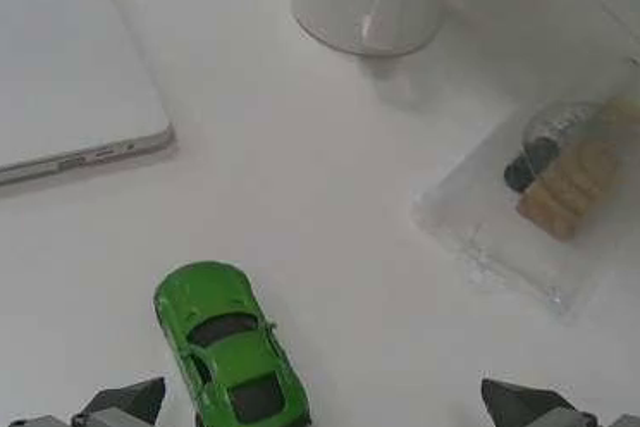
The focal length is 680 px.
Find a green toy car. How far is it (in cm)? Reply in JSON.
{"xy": [248, 395], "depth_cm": 22.9}
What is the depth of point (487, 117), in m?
0.38
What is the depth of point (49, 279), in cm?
27.2
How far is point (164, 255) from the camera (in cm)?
28.7
